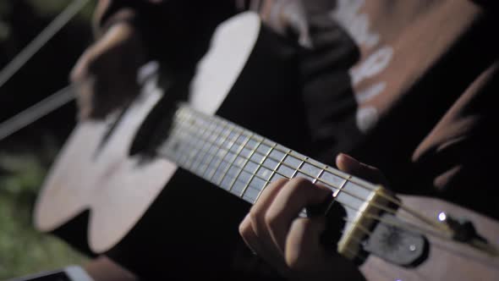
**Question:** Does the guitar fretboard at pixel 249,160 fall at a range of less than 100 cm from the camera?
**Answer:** Yes

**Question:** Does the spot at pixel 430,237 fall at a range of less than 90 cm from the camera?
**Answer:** Yes

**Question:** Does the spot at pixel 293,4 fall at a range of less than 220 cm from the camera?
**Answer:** Yes

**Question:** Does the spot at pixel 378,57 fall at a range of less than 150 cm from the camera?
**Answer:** Yes

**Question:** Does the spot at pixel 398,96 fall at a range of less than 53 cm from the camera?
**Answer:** No

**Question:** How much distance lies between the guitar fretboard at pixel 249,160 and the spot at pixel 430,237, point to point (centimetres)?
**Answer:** ~30.4 cm

